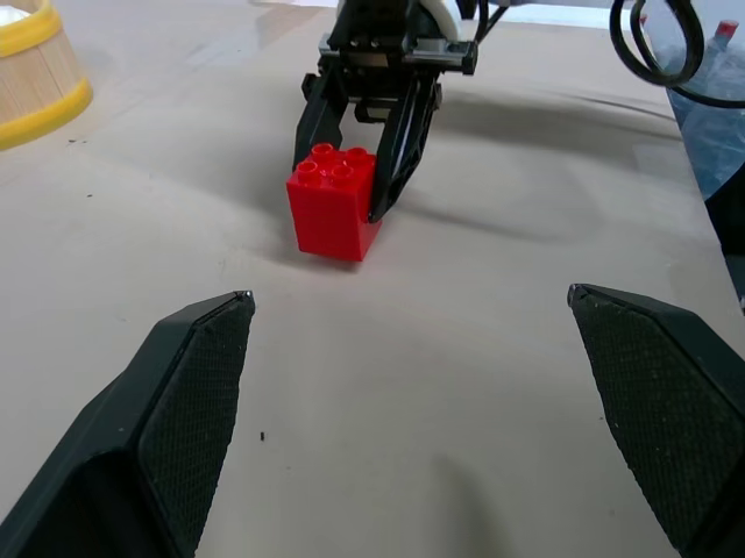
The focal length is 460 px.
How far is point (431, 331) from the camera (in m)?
0.189
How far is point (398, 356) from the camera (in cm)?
18.0
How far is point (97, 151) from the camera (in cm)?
31.6
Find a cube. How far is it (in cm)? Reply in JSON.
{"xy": [335, 204], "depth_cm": 18.9}
